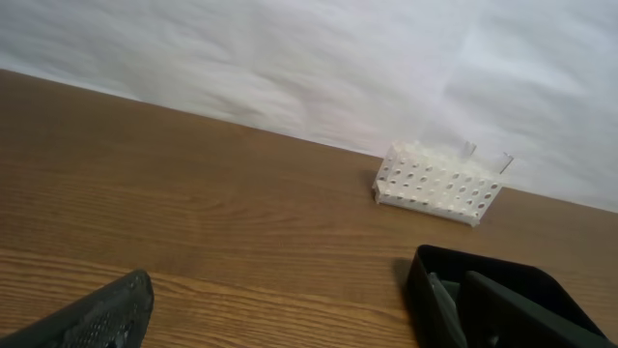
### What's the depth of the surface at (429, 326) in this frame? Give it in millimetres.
Approximately 299 mm.

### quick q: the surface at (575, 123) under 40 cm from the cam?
nope

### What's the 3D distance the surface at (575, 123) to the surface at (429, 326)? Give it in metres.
I'd say 0.606 m.

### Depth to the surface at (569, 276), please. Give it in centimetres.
Depth: 46.7 cm.

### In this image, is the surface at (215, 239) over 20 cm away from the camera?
yep

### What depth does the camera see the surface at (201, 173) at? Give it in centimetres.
Depth: 44.8 cm.

